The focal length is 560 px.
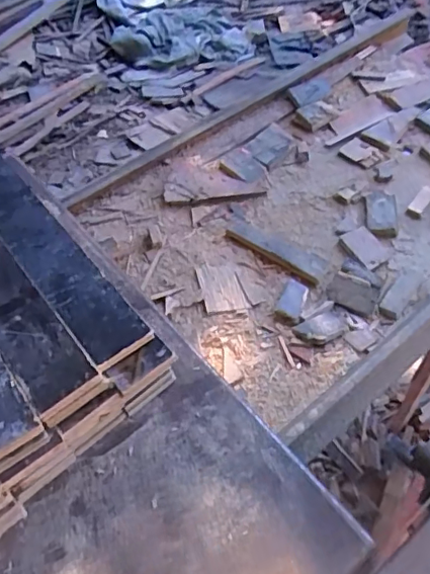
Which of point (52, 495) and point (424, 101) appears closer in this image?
point (52, 495)

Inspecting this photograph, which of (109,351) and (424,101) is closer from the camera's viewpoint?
(109,351)

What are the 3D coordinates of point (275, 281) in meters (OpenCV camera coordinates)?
(0.085, -0.008, 0.791)

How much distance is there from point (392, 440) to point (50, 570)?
0.693 metres

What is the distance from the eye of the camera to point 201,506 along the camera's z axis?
555 mm

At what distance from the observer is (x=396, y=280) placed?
790 mm

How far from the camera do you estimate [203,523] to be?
546 mm

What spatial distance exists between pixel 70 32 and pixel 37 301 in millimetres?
1972

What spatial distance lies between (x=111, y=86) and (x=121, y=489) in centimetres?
182.0

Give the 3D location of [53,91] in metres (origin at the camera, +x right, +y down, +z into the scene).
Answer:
(-0.581, -0.701, 1.974)

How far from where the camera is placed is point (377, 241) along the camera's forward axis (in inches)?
32.94

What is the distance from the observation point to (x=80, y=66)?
2.129 m

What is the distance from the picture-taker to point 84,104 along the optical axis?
1982 mm

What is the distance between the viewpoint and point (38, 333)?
1.760 feet

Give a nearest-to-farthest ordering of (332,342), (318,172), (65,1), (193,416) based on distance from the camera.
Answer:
(193,416) < (332,342) < (318,172) < (65,1)

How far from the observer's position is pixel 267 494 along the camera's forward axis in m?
0.561

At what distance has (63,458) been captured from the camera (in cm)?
56.1

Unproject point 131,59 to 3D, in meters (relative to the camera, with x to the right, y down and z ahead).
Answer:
(-0.340, -0.923, 2.228)

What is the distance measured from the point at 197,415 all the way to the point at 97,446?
0.108 metres

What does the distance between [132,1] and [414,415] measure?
7.405 ft

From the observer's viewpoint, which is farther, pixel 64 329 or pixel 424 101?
pixel 424 101

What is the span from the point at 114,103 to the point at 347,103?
120.6cm

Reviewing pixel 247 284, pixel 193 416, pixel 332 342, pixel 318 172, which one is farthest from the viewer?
pixel 318 172
